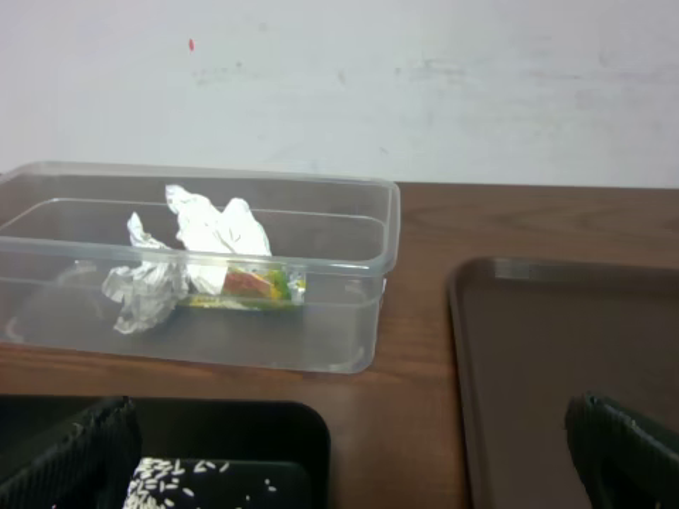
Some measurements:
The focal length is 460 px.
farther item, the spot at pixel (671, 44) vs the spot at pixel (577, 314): the spot at pixel (671, 44)
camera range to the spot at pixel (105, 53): 54.7 cm
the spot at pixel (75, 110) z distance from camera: 58.5 cm
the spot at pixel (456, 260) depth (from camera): 45.3 cm
